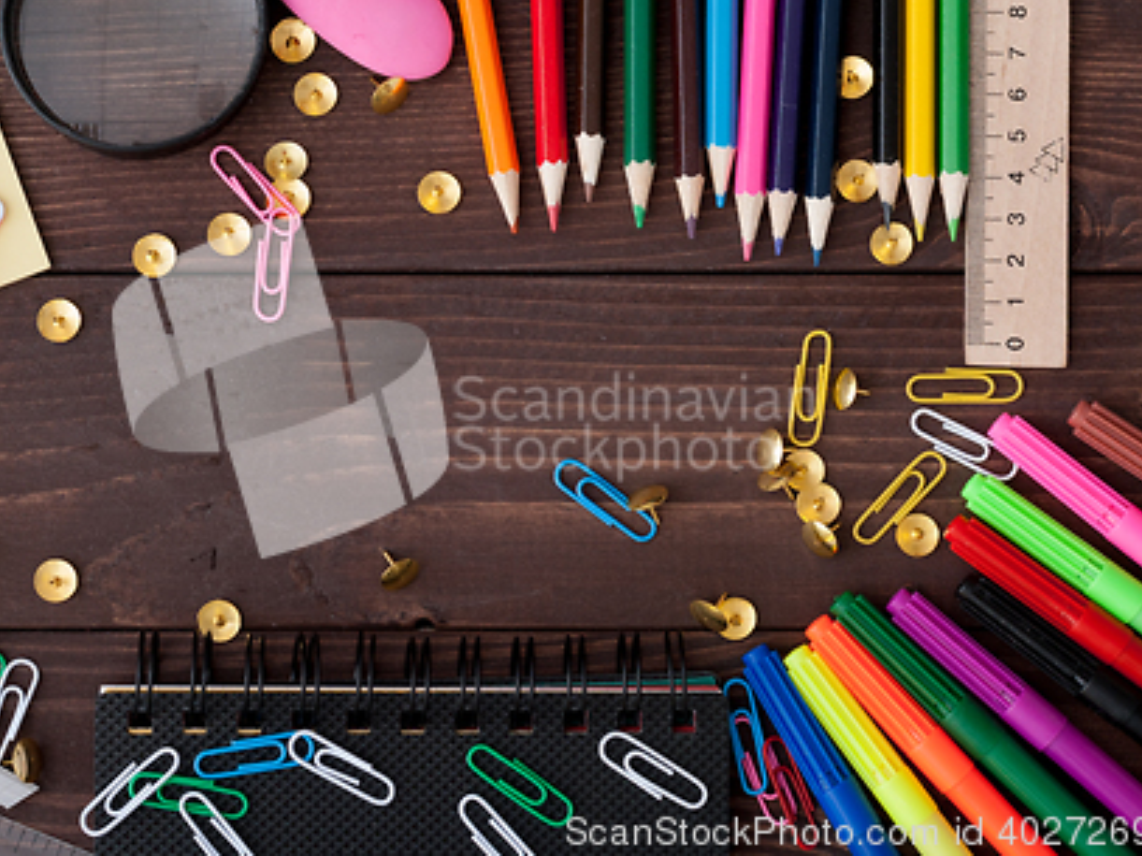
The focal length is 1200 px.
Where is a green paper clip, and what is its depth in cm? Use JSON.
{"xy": [192, 787], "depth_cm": 29.2}
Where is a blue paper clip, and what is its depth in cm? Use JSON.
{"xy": [251, 764], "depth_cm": 29.3}
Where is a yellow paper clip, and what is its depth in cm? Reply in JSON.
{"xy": [966, 394], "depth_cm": 29.7}
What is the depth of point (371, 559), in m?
0.30
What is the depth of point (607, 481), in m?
0.30
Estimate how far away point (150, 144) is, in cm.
29.0
